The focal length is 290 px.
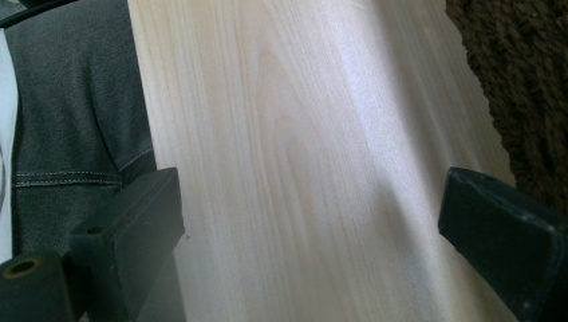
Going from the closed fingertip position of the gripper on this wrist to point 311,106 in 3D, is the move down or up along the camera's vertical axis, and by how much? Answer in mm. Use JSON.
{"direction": "up", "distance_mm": 34}

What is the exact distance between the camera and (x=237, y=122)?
152 millimetres

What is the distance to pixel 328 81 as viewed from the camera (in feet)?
0.48

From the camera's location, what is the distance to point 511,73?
0.11 metres

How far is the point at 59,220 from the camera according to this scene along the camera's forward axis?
23.9cm

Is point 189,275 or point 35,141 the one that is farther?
point 35,141

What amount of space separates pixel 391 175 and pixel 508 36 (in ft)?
0.23

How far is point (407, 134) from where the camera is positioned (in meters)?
0.14

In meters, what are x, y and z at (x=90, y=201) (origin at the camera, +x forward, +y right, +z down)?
(0.254, -0.170, 0.036)

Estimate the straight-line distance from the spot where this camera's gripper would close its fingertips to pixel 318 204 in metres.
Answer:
0.03

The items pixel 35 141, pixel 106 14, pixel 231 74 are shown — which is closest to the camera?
pixel 231 74

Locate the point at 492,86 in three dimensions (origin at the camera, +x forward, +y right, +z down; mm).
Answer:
(126, 91, -32)

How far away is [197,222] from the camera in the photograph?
5.79 inches

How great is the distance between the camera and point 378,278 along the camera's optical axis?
0.429 ft

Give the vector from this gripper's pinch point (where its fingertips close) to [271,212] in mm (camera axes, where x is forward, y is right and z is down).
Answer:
(30, -15, 19)

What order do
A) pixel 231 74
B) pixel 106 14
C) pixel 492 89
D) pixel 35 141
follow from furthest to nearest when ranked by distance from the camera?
pixel 106 14 > pixel 35 141 > pixel 231 74 > pixel 492 89

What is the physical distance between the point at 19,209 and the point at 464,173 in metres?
0.30

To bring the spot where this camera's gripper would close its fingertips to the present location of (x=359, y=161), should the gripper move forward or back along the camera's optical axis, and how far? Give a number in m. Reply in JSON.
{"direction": "forward", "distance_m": 0.027}

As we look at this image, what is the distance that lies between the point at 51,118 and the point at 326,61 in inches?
9.60

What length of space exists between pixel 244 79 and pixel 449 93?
10.2 cm

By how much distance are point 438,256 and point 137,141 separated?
27.1cm

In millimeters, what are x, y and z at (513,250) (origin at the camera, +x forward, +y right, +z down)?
(67, 53, 21)

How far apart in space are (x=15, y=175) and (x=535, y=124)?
0.33m

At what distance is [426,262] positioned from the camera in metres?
0.13

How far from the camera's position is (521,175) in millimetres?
123

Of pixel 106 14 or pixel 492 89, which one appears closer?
pixel 492 89
